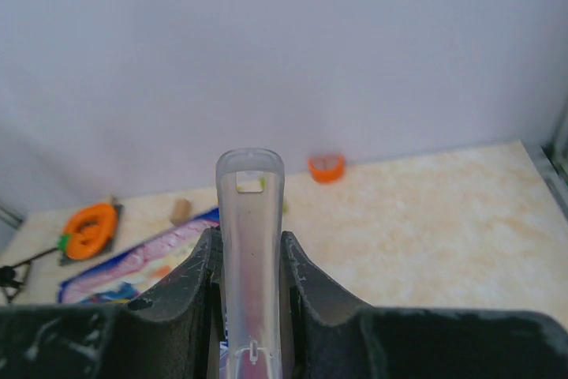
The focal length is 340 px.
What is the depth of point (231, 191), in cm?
12.1
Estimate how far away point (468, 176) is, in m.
0.548
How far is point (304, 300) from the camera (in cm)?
7.6
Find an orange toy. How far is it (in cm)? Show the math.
Location: (90, 228)
Opposite edges: (69, 257), (110, 203)
Span in pixels = √((110 − 69)² + (257 − 203)²) = 68 px
True span ≈ 13.5 cm
Distance = focal length × true span ÷ span in pixels = 340 × 13.5 ÷ 68 = 67.5 cm
